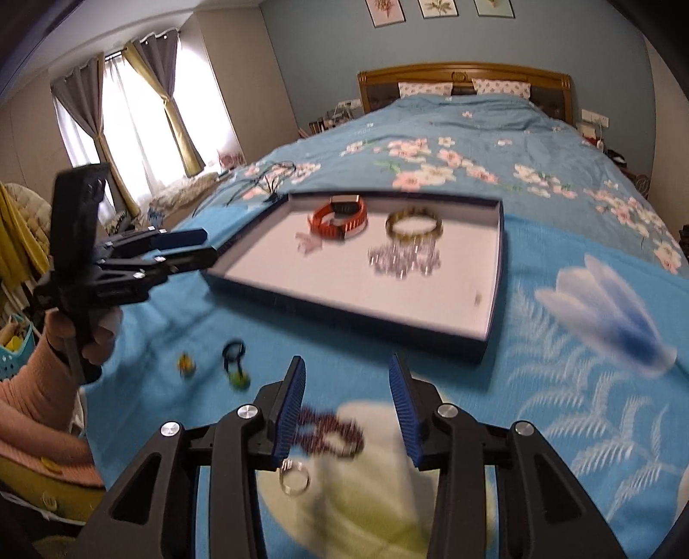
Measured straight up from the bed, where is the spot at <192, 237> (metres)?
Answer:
0.072 m
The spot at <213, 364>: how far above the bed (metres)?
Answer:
0.000 m
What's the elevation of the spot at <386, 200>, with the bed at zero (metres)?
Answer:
0.016 m
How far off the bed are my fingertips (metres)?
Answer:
0.039 m
